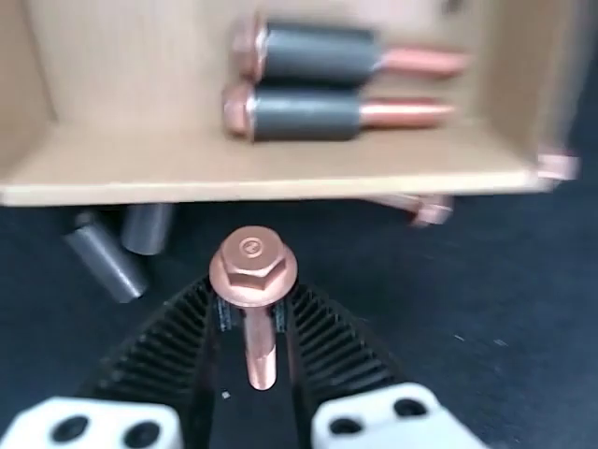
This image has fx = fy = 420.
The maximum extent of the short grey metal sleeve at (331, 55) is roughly 3.3 centimeters.
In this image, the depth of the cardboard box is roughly 13.6 centimeters.
